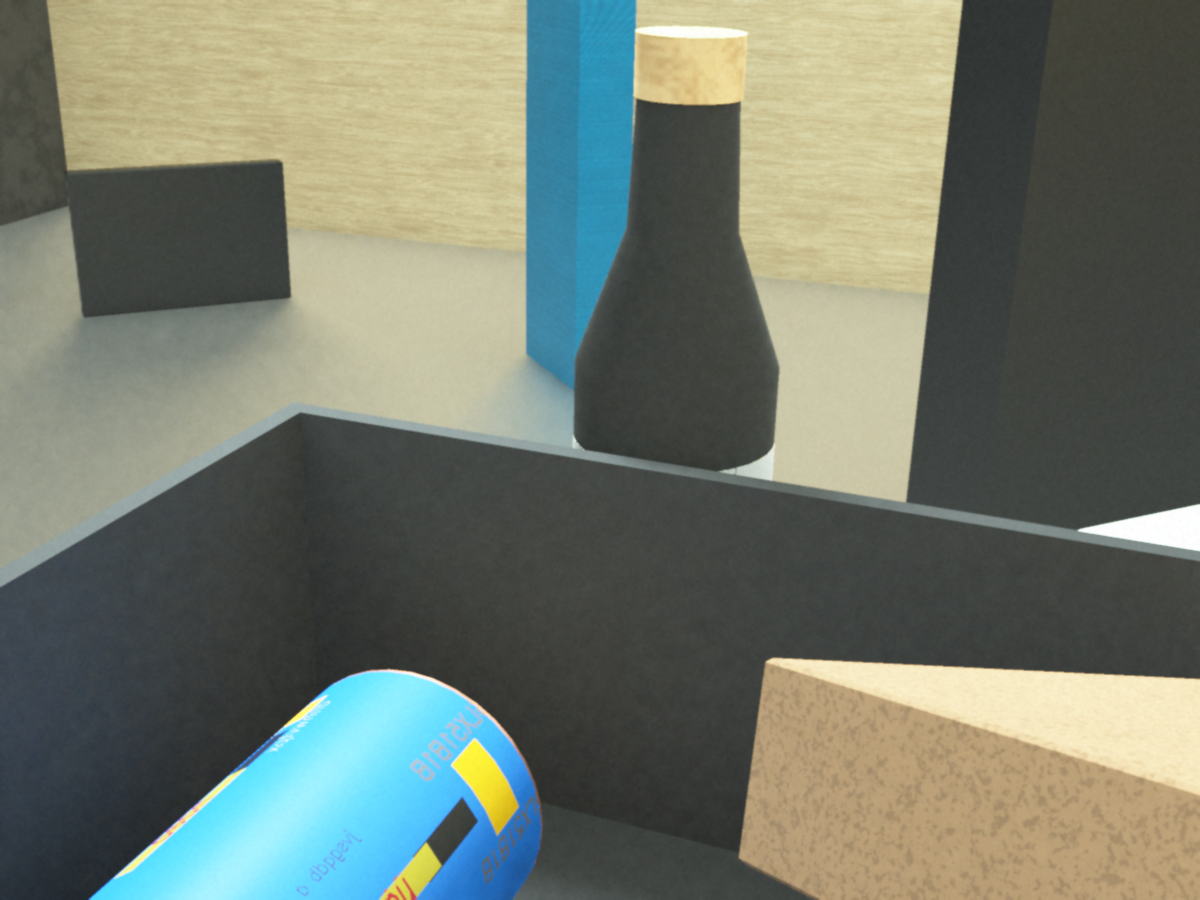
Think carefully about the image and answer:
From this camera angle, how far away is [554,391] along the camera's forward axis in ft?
9.449

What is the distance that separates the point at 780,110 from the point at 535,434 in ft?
4.614

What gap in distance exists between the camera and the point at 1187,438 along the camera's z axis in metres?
1.905

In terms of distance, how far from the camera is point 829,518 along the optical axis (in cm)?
36.5

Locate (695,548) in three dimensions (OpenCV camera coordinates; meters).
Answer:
(0.026, 0.027, 0.383)

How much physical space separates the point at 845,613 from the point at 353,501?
0.150m

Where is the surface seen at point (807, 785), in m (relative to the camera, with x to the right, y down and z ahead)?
(0.032, 0.052, 0.218)

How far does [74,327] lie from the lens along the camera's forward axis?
126.71 inches

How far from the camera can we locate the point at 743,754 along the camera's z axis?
0.400 m

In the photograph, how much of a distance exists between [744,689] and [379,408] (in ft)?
7.953

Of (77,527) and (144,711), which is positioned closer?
(77,527)

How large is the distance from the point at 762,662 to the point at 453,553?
9.6cm

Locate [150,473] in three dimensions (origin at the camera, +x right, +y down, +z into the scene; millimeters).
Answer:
(-784, 41, 2438)

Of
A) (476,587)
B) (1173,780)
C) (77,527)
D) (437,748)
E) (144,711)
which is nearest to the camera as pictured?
(1173,780)

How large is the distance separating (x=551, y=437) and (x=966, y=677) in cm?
240.4

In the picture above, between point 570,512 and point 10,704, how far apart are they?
15.2cm

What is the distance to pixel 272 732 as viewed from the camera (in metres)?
0.428

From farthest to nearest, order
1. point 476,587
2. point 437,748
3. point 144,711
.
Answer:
point 476,587, point 144,711, point 437,748

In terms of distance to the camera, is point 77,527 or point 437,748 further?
point 77,527

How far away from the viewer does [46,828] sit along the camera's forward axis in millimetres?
336

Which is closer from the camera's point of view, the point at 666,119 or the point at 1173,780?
the point at 1173,780

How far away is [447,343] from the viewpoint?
3.167 m

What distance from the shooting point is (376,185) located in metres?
4.052
